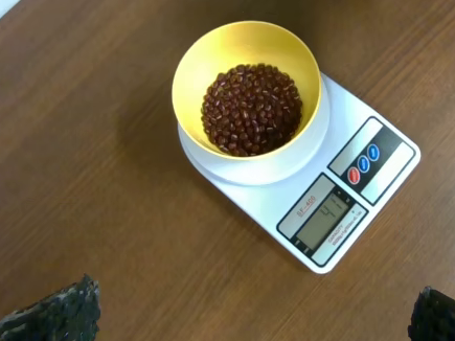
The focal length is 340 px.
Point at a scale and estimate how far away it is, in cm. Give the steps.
Position in the image: (315, 195)
Edges: (245, 211), (346, 91)
Span in pixels = √((346 − 245)² + (211 − 91)²) = 157 px
Real span ≈ 15.1 cm
Depth = focal length × real span / span in pixels = 340 × 15.1 / 157 = 32.7 cm
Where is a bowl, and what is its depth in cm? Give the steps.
Position in the image: (250, 42)
Edges: (172, 104), (319, 77)
Span in pixels = √((319 − 172)² + (104 − 77)²) = 149 px
Real span ≈ 12.0 cm
Depth = focal length × real span / span in pixels = 340 × 12.0 / 149 = 27.4 cm
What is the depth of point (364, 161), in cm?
31.6
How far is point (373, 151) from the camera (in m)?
0.317
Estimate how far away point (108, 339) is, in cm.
31.6
